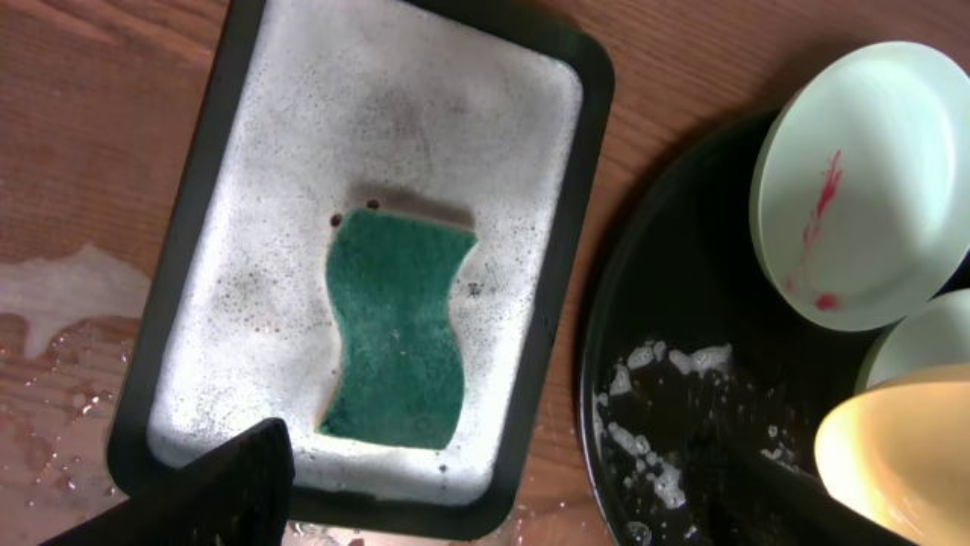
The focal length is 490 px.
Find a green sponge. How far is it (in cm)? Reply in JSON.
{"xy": [397, 326], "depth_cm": 24.5}
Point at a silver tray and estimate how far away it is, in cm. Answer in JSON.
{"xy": [243, 167], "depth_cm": 24.1}
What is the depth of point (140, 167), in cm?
24.1
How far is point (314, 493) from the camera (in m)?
0.248
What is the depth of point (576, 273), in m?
0.300
